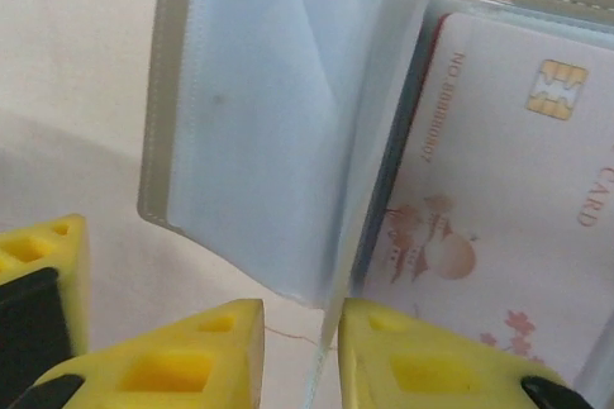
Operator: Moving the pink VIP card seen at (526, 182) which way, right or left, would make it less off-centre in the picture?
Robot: left
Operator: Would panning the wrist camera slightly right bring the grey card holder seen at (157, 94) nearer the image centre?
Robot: no
